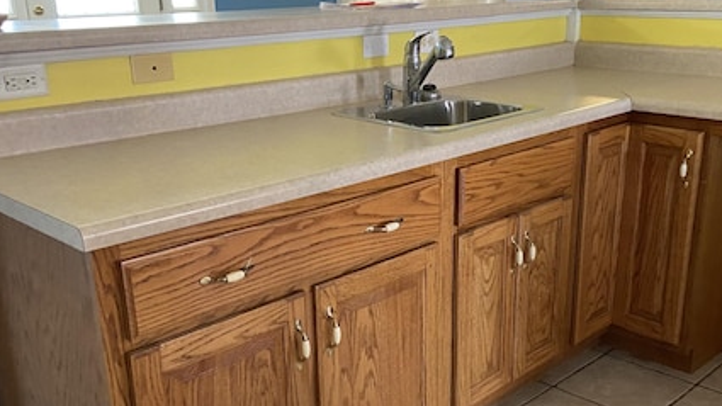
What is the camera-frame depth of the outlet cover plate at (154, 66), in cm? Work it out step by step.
Opposite edges: (130, 68), (173, 68)
True span parallel to the image plane ≈ 10.2 cm
Span in the image = 173 - 130 = 43 px
Focal length ≈ 830 px
Depth = focal length * true span / span in the image = 830 * 10.2 / 43 = 196.9 cm
